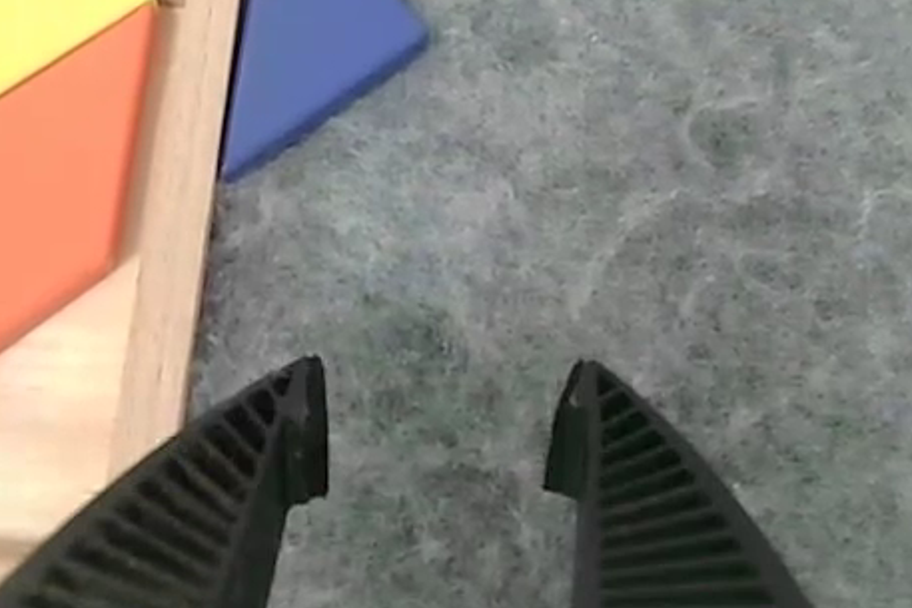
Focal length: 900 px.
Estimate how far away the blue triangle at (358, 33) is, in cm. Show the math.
Actual size: about 3.5 cm
Opposite edges: (243, 15), (426, 44)
Size in the image = sqrt((426 - 243)^2 + (44 - 15)^2) = 185 px
Distance from the camera = focal length * actual size / size in the image = 900 * 3.5 / 185 = 17.0 cm
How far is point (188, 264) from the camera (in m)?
0.16
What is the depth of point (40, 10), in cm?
16.3
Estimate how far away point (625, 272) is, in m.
0.17
